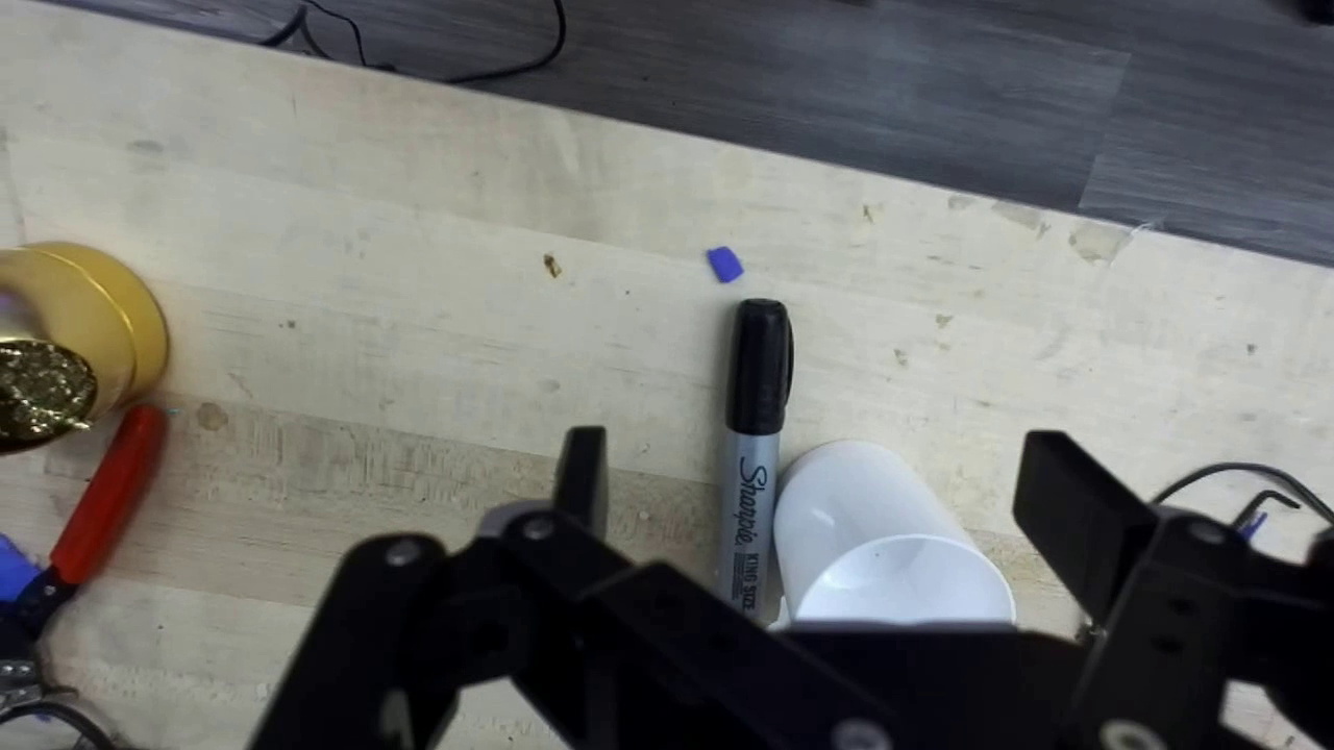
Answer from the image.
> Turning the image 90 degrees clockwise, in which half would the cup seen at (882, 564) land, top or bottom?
bottom
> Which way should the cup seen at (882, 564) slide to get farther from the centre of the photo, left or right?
right
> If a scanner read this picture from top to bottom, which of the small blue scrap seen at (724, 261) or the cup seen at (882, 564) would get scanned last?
the cup
